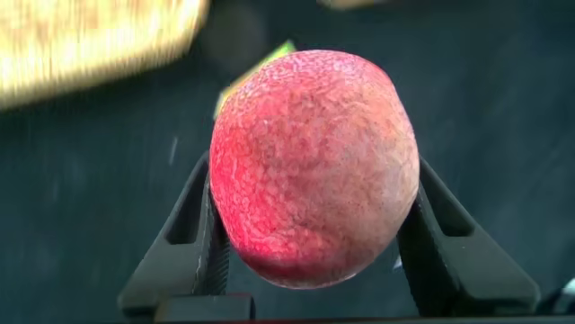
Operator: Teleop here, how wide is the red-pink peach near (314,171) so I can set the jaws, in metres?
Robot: roughly 0.054 m
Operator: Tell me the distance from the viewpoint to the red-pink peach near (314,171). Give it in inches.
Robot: roughly 2.5 in
